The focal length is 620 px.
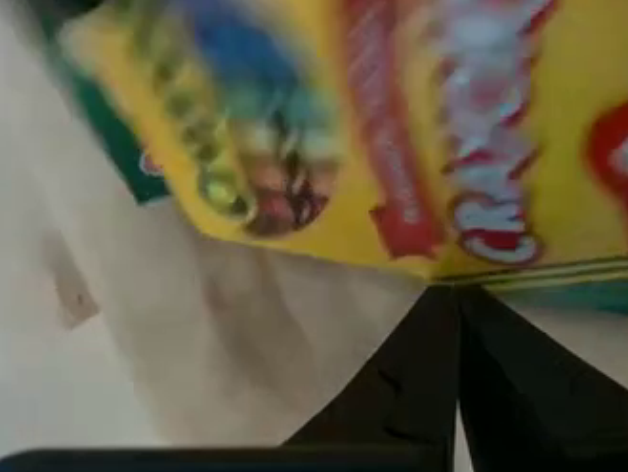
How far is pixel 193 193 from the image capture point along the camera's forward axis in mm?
114

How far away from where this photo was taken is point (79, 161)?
0.149m

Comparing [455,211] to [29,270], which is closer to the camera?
[455,211]

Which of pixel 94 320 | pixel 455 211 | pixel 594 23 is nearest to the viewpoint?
pixel 594 23

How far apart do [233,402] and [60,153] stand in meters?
0.069

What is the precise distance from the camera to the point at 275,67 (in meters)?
0.088

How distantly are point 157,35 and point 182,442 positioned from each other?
89 millimetres

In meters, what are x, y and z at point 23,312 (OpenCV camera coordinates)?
(-0.068, 0.018, 0.161)

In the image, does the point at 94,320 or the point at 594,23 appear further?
the point at 94,320

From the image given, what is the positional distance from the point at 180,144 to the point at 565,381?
7.0 centimetres

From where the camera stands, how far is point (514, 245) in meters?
0.093

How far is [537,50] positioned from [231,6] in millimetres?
40

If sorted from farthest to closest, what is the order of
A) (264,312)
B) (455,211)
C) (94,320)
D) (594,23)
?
1. (94,320)
2. (264,312)
3. (455,211)
4. (594,23)

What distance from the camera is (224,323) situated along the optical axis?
135mm

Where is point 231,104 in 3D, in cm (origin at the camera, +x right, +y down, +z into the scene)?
(-1.2, -2.0, 9.6)

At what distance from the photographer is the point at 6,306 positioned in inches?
6.43

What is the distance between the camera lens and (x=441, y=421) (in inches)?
2.44

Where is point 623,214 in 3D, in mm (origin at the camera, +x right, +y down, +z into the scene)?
(43, -3, 81)

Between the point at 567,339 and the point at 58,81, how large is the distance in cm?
12.3

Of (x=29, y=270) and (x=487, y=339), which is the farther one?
(x=29, y=270)

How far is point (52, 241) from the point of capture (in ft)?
0.507

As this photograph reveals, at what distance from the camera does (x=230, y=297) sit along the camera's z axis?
13.3cm
